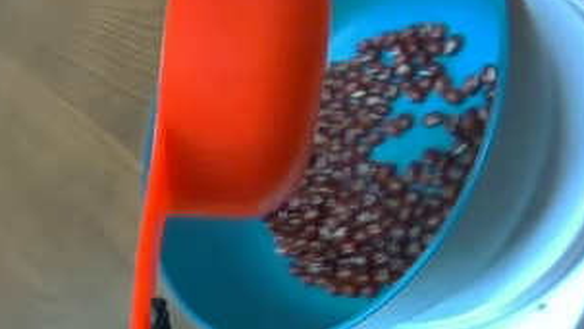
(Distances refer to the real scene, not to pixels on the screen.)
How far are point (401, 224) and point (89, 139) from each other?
1.270 ft

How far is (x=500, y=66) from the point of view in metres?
0.172

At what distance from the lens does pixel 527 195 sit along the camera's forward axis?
214 millimetres

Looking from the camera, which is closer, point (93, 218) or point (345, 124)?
point (345, 124)

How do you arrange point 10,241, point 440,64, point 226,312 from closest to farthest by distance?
1. point 226,312
2. point 440,64
3. point 10,241

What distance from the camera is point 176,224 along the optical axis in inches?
10.89

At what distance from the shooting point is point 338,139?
11.18 inches

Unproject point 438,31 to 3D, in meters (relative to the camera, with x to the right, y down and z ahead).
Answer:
(0.055, -0.051, 0.266)

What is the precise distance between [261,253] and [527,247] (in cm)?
11.1

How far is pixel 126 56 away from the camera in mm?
549

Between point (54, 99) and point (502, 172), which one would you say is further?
point (54, 99)

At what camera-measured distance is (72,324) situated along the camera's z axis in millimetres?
505

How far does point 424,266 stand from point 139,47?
16.39 inches

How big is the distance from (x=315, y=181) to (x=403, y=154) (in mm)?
42

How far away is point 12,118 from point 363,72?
1.907 feet

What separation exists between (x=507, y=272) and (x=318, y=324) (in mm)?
67

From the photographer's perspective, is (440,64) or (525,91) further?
(440,64)

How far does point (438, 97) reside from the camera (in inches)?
10.23

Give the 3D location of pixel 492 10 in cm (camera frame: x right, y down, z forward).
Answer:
(6.9, -5.4, 24.8)

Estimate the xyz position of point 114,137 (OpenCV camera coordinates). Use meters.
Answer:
(-0.153, -0.024, 0.528)

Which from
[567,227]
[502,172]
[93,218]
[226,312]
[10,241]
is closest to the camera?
[502,172]

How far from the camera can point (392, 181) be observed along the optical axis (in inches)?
10.23

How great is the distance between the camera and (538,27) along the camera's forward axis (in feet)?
0.781
